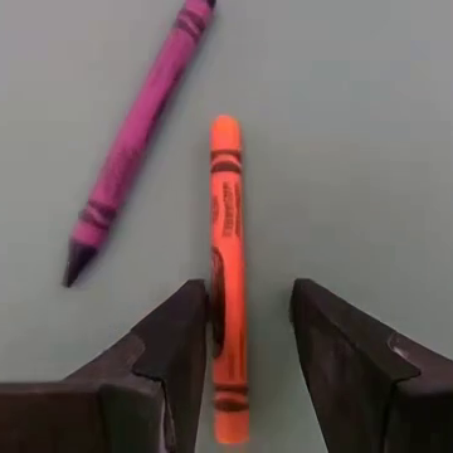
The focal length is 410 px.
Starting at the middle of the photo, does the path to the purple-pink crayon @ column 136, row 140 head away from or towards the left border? towards
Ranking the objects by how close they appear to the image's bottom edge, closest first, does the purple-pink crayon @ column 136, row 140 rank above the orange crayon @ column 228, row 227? no
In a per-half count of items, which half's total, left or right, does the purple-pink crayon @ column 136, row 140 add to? left
